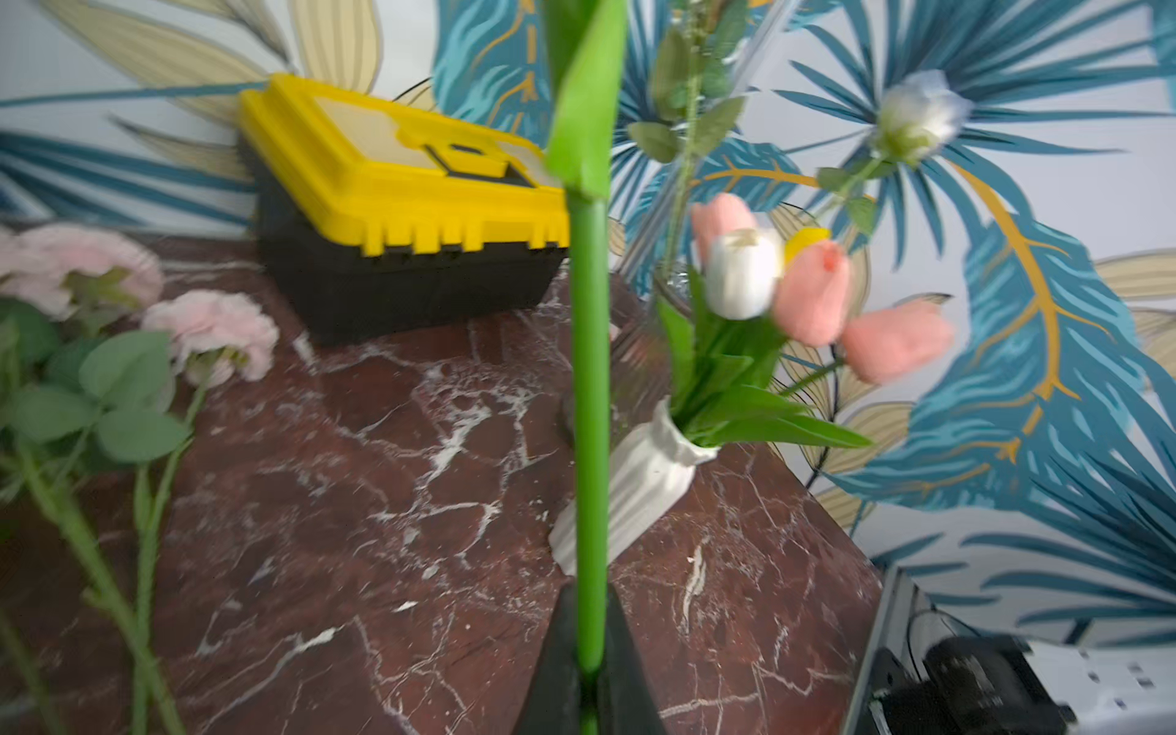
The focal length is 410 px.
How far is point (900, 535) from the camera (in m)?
0.682
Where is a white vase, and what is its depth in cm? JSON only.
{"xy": [655, 457], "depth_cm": 29.8}
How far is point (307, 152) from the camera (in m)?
0.324
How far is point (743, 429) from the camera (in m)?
0.260
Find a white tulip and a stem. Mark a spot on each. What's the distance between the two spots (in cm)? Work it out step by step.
White tulip: pixel (745, 258), depth ≈ 19.1 cm
Stem: pixel (585, 210), depth ≈ 5.1 cm
Gap across the image ≈ 7.9 cm
Depth gap = 19.1 - 5.1 = 14.0 cm
Distance = √(gap across the image² + depth gap²) = √(7.9² + 14.0²) = 16.1 cm
